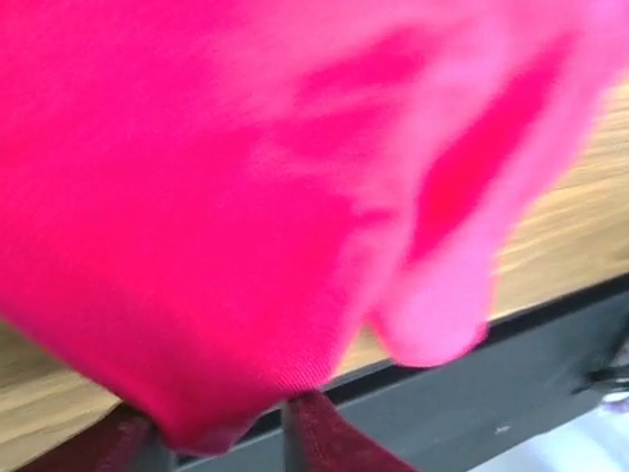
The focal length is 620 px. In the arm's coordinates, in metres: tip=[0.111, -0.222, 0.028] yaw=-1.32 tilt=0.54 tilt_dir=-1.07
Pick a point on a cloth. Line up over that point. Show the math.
Cloth: pixel (195, 152)
Where the gripper would land: (230, 384)
Gap right in the image ≈ 0.003 m
Gap up in the image ≈ 0.054 m
Image right, in the arm's axes = (cos(yaw), sin(yaw)) = (cos(-1.32), sin(-1.32)) = (0.248, -0.969)
Image up, in the arm's axes = (-sin(yaw), cos(yaw)) = (0.969, 0.248)
Move = gap right * image right + gap up * image up = 0.003 * (0.248, -0.969) + 0.054 * (0.969, 0.248) = (0.053, 0.010) m
Target = tip + move = (0.111, -0.222) + (0.053, 0.010) = (0.164, -0.212) m
Length of the move = sqrt(0.053^2 + 0.010^2) = 0.054 m
Already lined up (within 0.02 m)? 0.054 >= 0.02, so no
